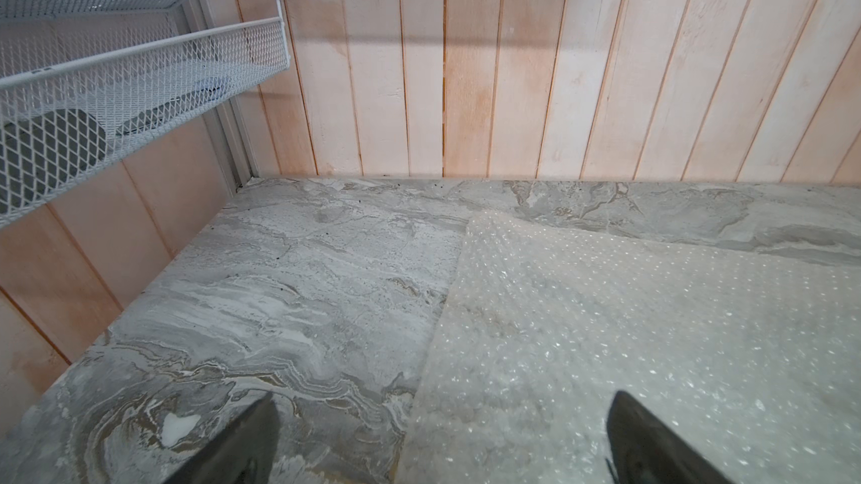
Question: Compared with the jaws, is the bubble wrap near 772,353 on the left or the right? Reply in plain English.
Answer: Right!

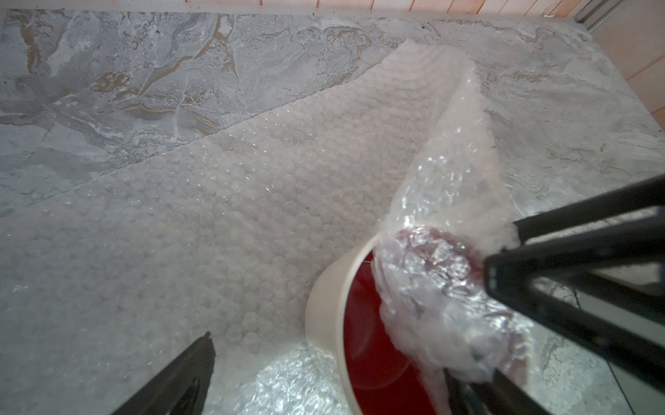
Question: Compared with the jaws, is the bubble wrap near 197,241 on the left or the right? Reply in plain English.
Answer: Left!

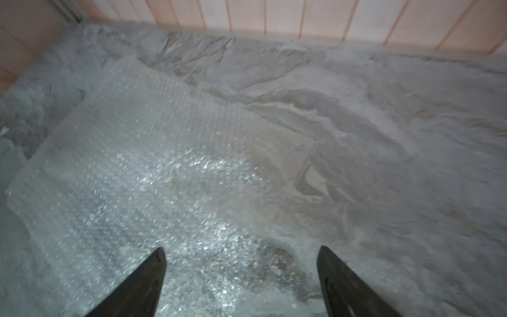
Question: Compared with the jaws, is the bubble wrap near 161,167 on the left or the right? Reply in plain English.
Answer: Left!

